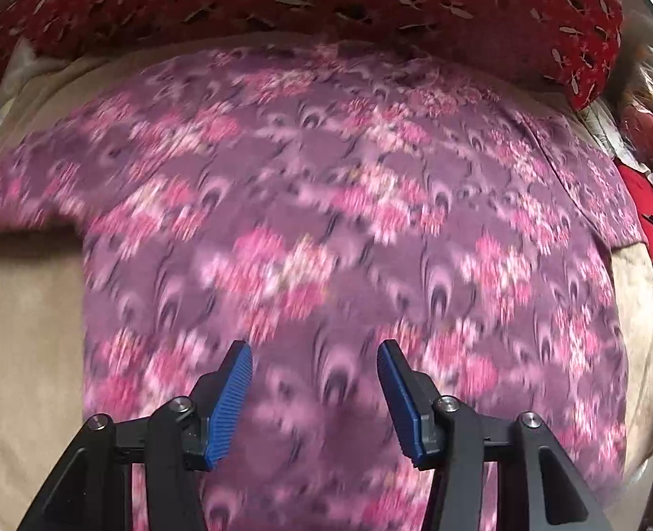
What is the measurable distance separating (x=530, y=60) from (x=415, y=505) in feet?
1.76

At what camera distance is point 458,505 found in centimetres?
4.1

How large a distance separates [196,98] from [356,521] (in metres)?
0.32

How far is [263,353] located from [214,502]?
76 mm

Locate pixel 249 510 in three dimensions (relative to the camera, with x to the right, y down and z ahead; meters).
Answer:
(-0.033, 0.107, 0.094)

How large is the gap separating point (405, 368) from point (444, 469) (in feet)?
0.15

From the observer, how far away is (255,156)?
19.1 cm

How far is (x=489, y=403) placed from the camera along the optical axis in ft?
0.42

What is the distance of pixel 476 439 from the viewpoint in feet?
0.20

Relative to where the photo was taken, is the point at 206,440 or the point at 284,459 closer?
the point at 206,440

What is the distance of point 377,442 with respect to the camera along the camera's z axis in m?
0.12

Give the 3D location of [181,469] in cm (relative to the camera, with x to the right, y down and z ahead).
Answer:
(-3.3, 4.6, 5.0)

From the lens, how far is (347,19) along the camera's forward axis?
277 millimetres

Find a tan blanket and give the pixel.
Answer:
(6, 340)

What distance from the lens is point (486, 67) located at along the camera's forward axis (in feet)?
1.05

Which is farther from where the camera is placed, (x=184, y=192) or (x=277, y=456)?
(x=184, y=192)

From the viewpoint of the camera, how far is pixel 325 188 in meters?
0.18

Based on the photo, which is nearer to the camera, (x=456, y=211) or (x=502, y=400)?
(x=502, y=400)
